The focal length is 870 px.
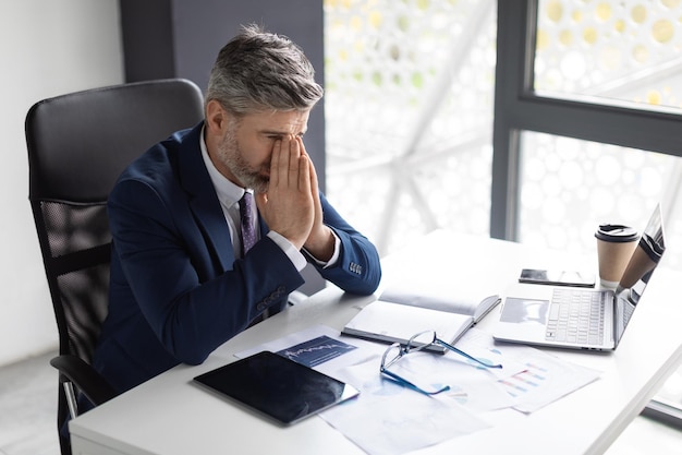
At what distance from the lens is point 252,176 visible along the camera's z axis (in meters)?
1.85

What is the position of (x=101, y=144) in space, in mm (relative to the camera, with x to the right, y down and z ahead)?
(-546, -189, 1982)

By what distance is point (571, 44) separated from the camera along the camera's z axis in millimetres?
2930

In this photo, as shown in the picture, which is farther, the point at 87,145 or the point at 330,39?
the point at 330,39

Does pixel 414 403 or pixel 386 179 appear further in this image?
pixel 386 179

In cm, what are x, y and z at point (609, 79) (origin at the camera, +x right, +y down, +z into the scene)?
(89, -49, 288)

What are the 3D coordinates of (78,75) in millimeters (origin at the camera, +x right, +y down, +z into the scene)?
(-944, -545, 3127)

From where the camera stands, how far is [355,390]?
155 cm

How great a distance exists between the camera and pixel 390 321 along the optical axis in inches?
72.6

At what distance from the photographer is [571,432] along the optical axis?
56.5 inches

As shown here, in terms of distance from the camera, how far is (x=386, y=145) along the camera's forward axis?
13.3ft

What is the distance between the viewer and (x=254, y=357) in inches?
65.9

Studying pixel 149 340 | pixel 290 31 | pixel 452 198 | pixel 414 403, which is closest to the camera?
pixel 414 403

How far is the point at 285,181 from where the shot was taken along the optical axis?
5.96 feet

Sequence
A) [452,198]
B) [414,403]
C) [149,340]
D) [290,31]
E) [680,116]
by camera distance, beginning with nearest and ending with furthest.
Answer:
[414,403] < [149,340] < [680,116] < [290,31] < [452,198]

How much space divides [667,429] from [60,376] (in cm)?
196

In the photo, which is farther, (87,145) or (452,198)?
(452,198)

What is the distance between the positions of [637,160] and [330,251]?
1.38 meters

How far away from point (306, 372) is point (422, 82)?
93.6 inches

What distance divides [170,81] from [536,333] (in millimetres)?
1072

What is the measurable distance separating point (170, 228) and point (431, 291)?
2.03ft

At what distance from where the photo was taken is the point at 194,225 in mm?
1806

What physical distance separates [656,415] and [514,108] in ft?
3.71
